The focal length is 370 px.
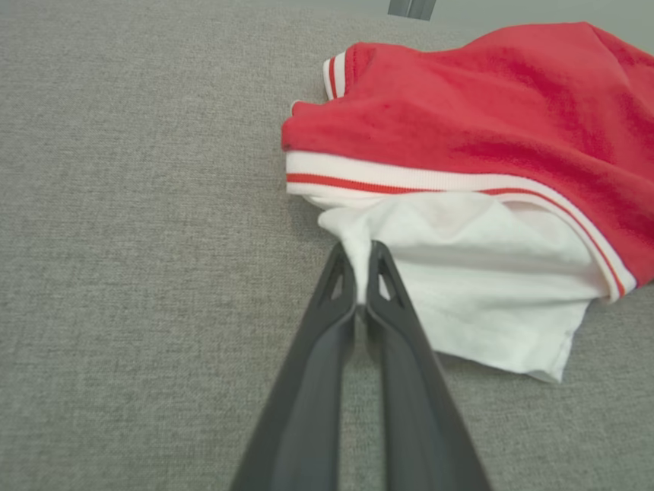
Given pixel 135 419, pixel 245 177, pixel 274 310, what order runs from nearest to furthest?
pixel 135 419
pixel 274 310
pixel 245 177

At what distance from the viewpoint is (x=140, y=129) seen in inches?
7.36

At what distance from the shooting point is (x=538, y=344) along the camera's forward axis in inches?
5.63

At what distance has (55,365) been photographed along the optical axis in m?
0.13

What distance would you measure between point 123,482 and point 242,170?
0.418ft

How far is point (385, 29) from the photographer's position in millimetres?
295

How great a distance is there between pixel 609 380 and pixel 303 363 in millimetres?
147

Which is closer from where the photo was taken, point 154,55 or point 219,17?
point 154,55

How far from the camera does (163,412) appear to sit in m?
0.12

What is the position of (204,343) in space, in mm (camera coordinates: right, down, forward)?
(-43, 35, 136)

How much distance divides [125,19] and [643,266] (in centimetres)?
33.8

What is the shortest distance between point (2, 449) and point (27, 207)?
0.301 feet

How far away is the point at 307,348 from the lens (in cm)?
7.2

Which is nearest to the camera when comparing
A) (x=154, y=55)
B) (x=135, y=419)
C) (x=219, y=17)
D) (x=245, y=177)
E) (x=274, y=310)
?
(x=135, y=419)

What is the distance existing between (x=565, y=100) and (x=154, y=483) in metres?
0.25

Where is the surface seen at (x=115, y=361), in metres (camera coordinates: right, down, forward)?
(-0.072, 0.039, 0.130)

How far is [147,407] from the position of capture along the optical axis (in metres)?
0.12

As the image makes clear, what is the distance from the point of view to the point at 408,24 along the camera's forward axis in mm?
309

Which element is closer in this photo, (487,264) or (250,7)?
(487,264)

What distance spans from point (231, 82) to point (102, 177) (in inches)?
3.66

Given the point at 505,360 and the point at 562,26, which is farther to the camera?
the point at 562,26

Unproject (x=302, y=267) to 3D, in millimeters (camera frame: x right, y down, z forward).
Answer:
(-10, 9, 155)

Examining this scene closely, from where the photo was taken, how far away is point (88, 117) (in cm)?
18.8
